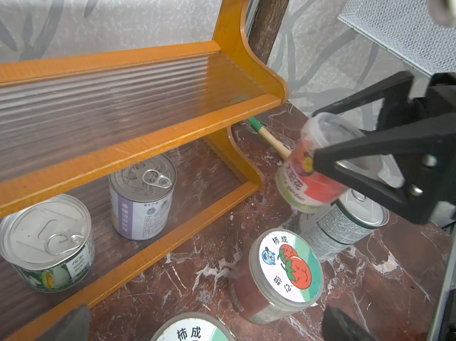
* **the taller labelled tin at x=142, y=185 side relative to gripper (left/right):** Left
* **fingertip-to-short pull-tab tin at x=163, y=182 distance:** 7.3 in
* **TCP to the taller labelled tin at x=142, y=185 along tool axis:** 6.6 in
